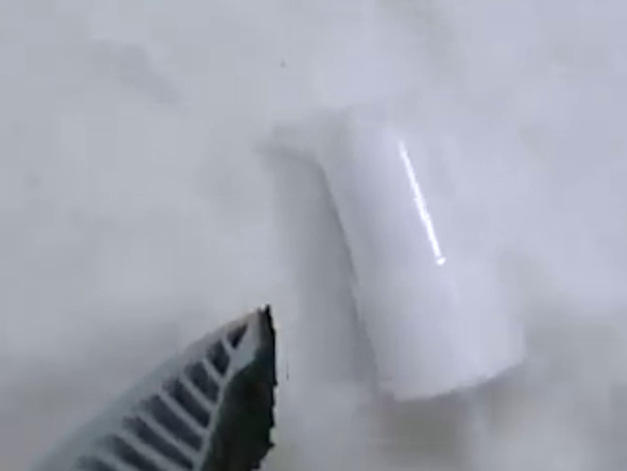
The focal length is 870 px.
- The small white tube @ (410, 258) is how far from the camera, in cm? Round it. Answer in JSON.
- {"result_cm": 14}
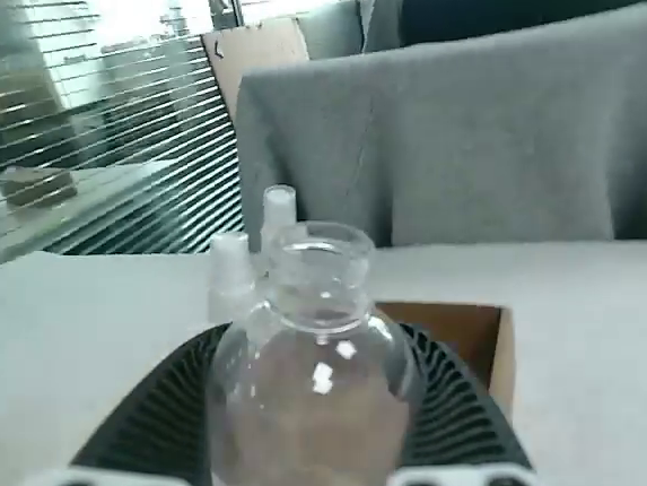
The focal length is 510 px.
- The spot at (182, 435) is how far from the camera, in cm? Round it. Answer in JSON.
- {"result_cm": 9}
